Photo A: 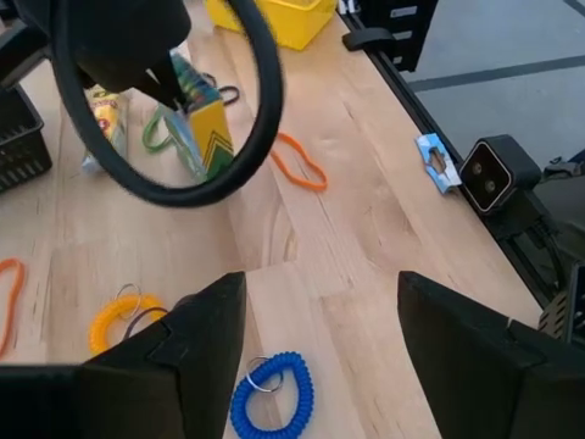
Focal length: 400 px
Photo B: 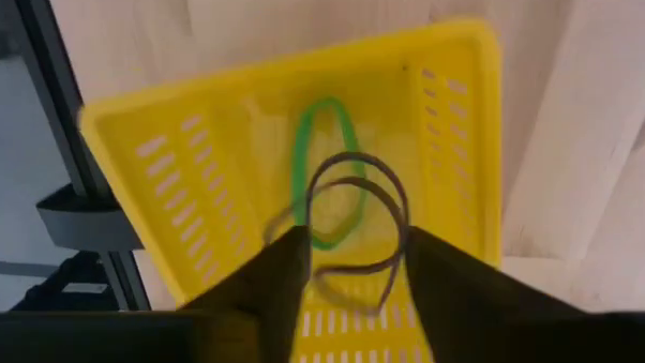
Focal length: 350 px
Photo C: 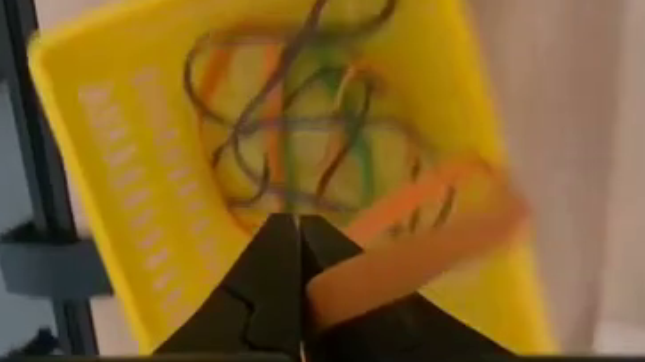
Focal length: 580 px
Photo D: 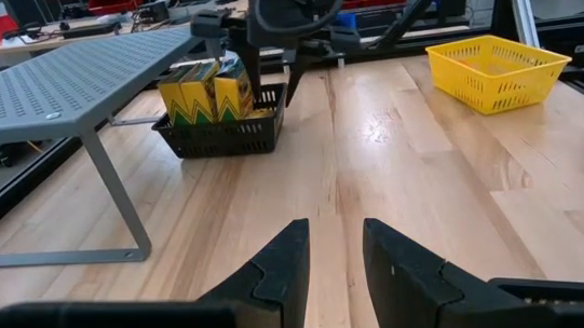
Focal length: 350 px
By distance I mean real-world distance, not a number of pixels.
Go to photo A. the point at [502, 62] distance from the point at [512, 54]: 10.3 centimetres
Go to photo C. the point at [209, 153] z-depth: 20.0 centimetres
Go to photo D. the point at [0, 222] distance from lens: 40.4 centimetres
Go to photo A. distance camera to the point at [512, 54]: 185.7 centimetres
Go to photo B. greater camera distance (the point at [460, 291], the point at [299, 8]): The point at [299, 8]
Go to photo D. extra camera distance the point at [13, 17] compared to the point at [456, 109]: 180.0 centimetres
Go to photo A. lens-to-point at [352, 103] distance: 40.2 centimetres
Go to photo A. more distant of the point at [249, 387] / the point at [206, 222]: The point at [206, 222]
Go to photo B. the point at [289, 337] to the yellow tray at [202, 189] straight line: 7.4 centimetres
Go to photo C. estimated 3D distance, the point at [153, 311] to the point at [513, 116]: 12.5 centimetres
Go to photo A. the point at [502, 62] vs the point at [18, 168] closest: The point at [18, 168]
